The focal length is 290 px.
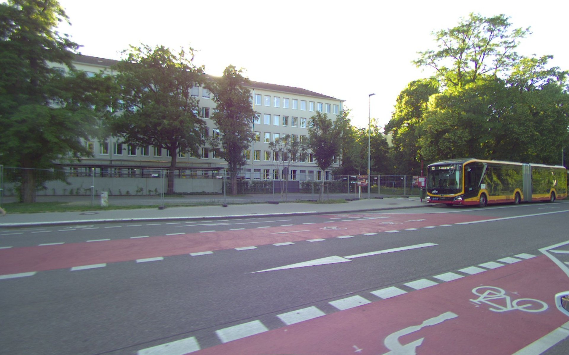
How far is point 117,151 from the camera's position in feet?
143

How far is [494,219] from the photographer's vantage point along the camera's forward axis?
11615 millimetres

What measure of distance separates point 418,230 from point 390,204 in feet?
35.0

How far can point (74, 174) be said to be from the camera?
33.3m

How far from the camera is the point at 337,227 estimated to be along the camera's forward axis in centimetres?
954

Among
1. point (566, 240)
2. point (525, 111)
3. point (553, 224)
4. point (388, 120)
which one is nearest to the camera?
point (566, 240)

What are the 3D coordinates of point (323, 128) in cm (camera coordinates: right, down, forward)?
(267, -358, 2120)

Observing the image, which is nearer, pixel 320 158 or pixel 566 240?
pixel 566 240

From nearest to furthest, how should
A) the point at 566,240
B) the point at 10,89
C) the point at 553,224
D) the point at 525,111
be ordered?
the point at 566,240 → the point at 553,224 → the point at 10,89 → the point at 525,111

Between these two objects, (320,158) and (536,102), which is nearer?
(320,158)

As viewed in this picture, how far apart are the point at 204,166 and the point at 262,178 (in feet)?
37.7

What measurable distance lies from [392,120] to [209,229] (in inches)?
1762

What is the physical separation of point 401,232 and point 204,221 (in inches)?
278

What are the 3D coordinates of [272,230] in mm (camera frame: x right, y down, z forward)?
(-446, 1488, 8922)

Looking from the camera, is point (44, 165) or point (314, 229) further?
point (44, 165)

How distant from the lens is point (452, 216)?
42.0ft

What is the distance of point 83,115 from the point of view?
20.3m

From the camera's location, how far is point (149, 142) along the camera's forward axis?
119 ft

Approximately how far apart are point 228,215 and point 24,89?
17332 mm

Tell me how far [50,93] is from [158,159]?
2203 cm

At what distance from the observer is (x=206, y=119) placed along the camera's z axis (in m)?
48.3

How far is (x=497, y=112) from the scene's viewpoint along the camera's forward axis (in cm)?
3710

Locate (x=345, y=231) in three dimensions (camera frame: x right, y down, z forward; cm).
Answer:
(173, 149, 866)
